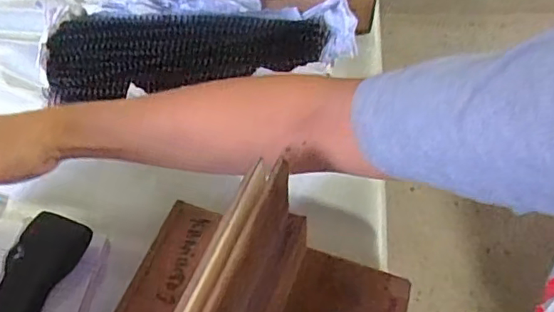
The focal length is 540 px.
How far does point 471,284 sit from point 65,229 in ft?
3.509

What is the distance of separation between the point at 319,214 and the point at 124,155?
6.86 inches

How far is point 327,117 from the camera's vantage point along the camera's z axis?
0.362 meters

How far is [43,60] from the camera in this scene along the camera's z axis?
0.529m

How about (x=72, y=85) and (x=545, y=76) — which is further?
(x=72, y=85)

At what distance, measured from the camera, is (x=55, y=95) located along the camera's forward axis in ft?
1.724

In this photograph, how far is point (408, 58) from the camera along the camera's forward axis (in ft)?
5.842

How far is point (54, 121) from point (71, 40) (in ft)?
0.673

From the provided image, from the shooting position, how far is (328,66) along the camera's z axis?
1.659 ft

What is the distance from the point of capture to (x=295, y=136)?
0.367m

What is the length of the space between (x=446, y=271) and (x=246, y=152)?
1.026 metres

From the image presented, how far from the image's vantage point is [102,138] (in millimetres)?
376

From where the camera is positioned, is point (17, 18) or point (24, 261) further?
point (17, 18)

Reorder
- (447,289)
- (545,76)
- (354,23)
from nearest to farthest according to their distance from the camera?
(545,76)
(354,23)
(447,289)

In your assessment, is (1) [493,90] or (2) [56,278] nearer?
(1) [493,90]

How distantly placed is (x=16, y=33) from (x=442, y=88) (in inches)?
19.71

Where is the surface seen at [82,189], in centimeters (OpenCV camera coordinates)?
(-17.4, 3.0, 46.9)

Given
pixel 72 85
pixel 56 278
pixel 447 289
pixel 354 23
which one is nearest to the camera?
pixel 56 278

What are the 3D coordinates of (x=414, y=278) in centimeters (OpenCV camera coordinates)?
(31.1, 27.9, 128.2)

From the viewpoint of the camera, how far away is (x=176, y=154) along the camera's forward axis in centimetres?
38.8

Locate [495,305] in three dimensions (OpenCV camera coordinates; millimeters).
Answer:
(483, 334, 1268)

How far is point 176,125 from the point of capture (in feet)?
1.232

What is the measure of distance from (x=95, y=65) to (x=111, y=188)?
0.459 feet
